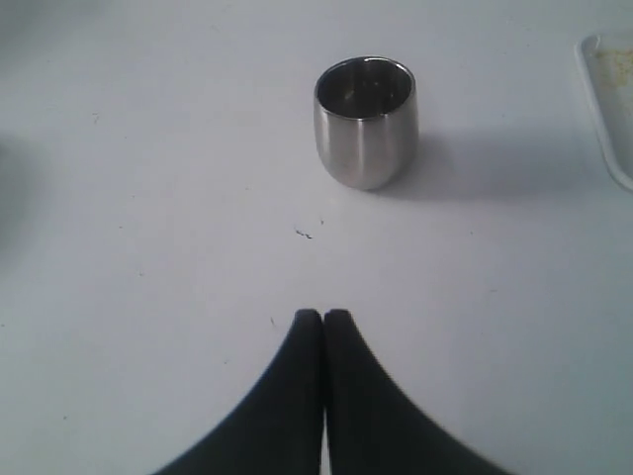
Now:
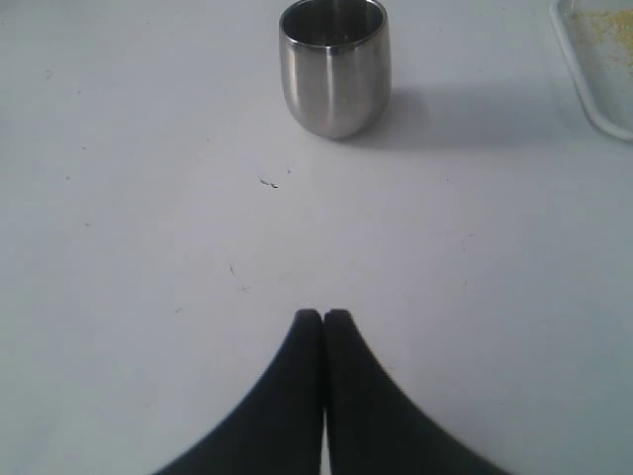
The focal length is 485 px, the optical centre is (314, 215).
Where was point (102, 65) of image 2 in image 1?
[144, 108]
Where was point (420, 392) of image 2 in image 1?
hidden
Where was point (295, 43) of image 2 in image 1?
[328, 113]
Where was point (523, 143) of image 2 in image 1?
[545, 195]
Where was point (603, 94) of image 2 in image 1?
[624, 143]
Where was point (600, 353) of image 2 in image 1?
[612, 414]
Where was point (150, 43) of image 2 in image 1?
[188, 83]
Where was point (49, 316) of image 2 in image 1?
[116, 367]
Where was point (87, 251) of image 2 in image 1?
[144, 303]
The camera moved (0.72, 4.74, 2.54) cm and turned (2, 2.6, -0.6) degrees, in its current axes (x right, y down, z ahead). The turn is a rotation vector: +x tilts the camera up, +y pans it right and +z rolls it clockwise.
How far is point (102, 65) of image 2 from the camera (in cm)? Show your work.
Same point in image 1: (144, 108)
Lens distortion: small
Without the rotation = (144, 108) rotated by (-2, -2.6, 0.6) degrees = (121, 122)
Shift in y = 122 − 65 = 57 px
Pixels from centre = 122 − 215 = -93 px
Depth = (focal length × move down − pixels from centre × move ahead) ÷ shift = (485 × 4.74 − (-93) × 2.54) ÷ 57 = (2298.9 − (-236.22)) ÷ 57 = 2535.12 ÷ 57 = 44.5 cm
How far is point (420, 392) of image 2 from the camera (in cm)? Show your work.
Same point in image 1: hidden, so can't triangulate
Depth by eye ≈ 21.8 cm
